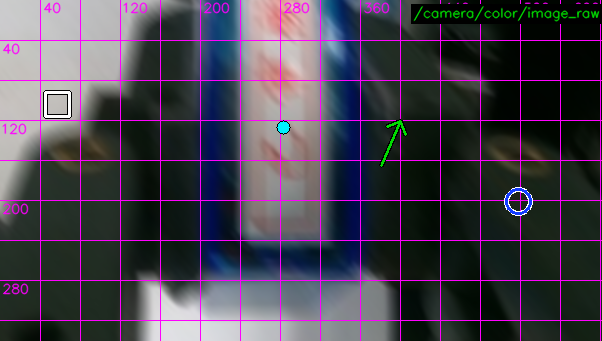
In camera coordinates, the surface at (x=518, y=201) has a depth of 7.5 cm.
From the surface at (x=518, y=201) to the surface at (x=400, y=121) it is 1.9 cm.
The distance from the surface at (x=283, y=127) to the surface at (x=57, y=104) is 24.1 cm.
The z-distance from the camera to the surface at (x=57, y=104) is 30.3 cm.
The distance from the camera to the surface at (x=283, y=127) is 9.5 cm.
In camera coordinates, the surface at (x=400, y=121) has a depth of 8.7 cm.
